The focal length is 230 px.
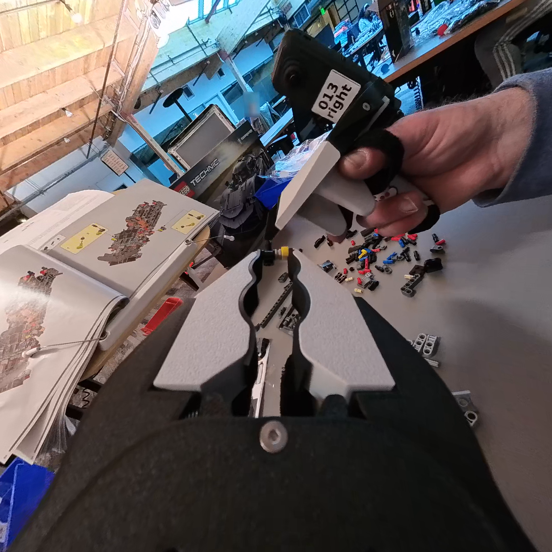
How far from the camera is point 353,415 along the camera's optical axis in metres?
0.062

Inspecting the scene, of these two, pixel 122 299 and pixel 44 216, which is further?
pixel 44 216

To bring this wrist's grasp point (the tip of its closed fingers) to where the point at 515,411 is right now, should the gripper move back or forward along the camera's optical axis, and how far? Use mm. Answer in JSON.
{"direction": "forward", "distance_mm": 24}

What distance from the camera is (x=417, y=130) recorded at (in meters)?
0.166

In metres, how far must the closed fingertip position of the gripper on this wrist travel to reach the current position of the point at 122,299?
0.287

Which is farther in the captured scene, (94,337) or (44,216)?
(44,216)

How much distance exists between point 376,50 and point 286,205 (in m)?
6.658

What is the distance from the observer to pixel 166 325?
0.082 m

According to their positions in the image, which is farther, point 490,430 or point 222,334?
point 490,430

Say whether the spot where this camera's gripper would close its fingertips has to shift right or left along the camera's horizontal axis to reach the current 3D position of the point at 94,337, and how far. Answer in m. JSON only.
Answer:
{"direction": "left", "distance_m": 0.243}

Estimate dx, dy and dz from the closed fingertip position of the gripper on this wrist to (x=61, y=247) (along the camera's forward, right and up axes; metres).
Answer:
(0.231, -0.354, 0.032)

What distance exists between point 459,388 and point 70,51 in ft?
19.395

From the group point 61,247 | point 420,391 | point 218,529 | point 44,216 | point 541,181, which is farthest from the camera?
point 44,216

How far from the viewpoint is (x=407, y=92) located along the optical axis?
8.779 feet

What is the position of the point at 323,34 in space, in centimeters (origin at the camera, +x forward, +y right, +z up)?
(476.7, 97.3, 496.2)

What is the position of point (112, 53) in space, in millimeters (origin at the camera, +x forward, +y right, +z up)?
(3908, -2754, 3748)

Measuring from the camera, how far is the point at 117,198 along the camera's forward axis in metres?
0.461

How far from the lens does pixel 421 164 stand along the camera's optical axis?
0.596 feet

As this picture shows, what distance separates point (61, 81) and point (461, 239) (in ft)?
22.396

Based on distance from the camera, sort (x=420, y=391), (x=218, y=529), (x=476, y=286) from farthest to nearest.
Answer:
(x=476, y=286)
(x=420, y=391)
(x=218, y=529)

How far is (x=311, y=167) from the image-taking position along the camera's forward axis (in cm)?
14.9

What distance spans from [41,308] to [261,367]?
31.6 centimetres

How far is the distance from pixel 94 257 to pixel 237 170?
456 millimetres

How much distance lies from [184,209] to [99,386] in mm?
1865

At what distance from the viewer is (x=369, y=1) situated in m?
4.516

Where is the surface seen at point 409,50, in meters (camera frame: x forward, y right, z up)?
(1.389, 0.801, 1.351)

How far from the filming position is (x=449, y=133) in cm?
16.5
